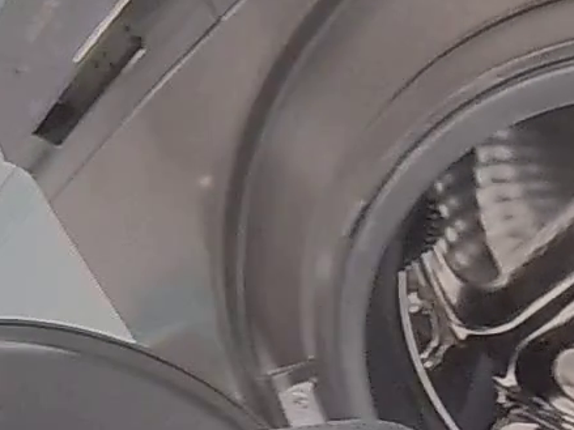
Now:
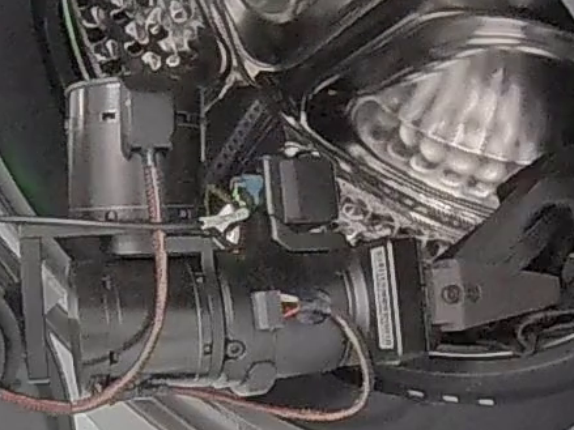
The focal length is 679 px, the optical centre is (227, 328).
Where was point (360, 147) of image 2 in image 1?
[563, 399]
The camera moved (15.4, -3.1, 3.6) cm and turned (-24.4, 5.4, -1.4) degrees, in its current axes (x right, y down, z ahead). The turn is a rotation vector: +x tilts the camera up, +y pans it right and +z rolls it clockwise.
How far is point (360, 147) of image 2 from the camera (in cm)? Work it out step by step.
Same point in image 1: (563, 399)
Lens distortion: too large to triangulate
Depth by eye: about 56.2 cm
